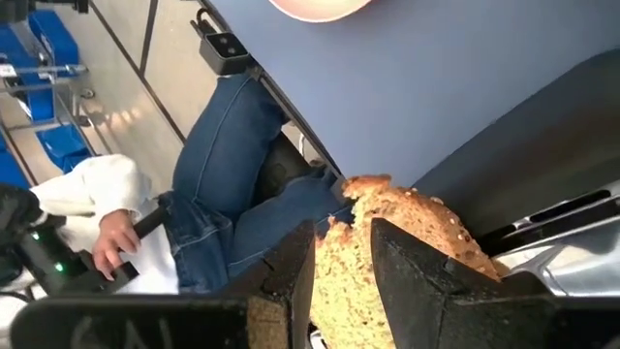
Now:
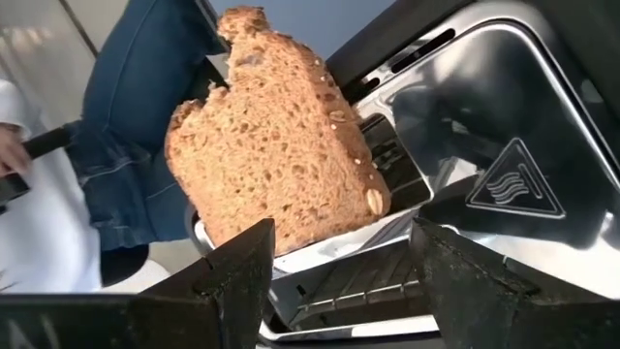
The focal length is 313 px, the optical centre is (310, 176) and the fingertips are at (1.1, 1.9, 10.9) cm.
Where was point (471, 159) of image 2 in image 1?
out of view
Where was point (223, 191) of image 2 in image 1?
[348, 319]
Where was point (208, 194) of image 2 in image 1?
[331, 318]
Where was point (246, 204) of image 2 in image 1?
[374, 336]
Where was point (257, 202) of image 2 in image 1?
[385, 337]
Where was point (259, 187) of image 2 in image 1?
[390, 324]
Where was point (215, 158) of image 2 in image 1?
[339, 288]
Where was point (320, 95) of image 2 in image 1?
[459, 254]
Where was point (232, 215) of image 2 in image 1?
[360, 345]
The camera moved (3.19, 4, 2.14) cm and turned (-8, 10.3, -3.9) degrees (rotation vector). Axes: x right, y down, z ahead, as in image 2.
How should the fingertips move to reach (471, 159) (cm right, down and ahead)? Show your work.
Match in image 1: out of view, so can't triangulate
Depth ≈ 9.2 cm
Right of the camera = (x - centre x) · depth / focal length = (471 - 310) · 9.2 / 313 = 4.7 cm
Down from the camera = (y - centre y) · depth / focal length = (159 - 176) · 9.2 / 313 = -0.5 cm
From the fingertips = (right, down, depth) - fingertips = (4.7, -0.5, 9.2) - (1.1, 1.9, 10.9) = (3.6, -2.4, -1.7) cm
Is that point where the fingertips would close? no
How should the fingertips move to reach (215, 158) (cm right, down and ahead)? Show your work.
Match in image 1: (339, 288)
Lens distortion: small
Without the rotation = (339, 288) rotated by (8, -10.3, 3.9) degrees = (277, 241)
Shift in y = 241 - 158 = 83 px
Pixels from centre = 241 - 176 = 65 px
Depth = (focal length · move down - pixels from centre · move ahead) / shift = (313 · 4 - 65 · 2.14) / 83 = (1252 - 139.1) / 83 = 1112.9 / 83 = 13.4 cm
Right of the camera = (x - centre x) · depth / focal length = (215 - 310) · 13.4 / 313 = -4.1 cm
Down from the camera = (y - centre y) · depth / focal length = (158 - 176) · 13.4 / 313 = -0.8 cm
From the fingertips = (right, down, depth) - fingertips = (-4.1, -0.8, 13.4) - (1.1, 1.9, 10.9) = (-5.2, -2.7, 2.5) cm
Is that point where the fingertips would close? no
